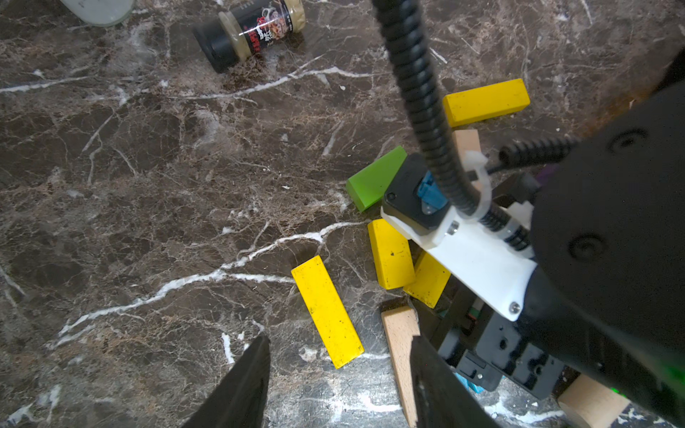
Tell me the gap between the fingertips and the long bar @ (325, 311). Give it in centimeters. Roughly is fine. 12 cm
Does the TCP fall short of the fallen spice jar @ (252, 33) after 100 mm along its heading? yes
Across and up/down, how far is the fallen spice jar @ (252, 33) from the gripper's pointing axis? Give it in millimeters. 84 mm left, 129 mm up
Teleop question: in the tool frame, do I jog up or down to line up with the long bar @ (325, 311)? down
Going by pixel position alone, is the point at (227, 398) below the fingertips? yes
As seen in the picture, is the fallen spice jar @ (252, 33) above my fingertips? yes
